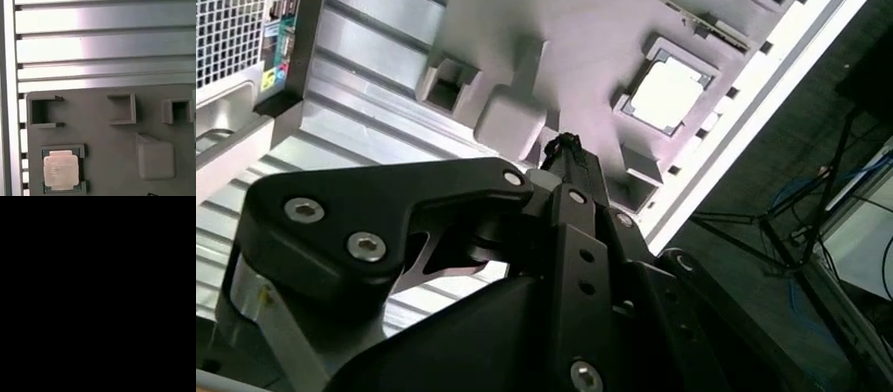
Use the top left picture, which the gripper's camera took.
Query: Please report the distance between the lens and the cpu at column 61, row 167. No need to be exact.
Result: 34 centimeters
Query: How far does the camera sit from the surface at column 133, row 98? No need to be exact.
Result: 32 centimeters
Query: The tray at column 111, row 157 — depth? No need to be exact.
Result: 35 centimeters
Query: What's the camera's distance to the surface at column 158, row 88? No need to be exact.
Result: 35 centimeters
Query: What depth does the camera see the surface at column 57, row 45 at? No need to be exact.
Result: 37 centimeters
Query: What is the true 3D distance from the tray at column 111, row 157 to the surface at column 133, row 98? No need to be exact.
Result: 9 centimeters
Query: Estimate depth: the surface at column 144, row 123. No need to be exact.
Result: 35 centimeters
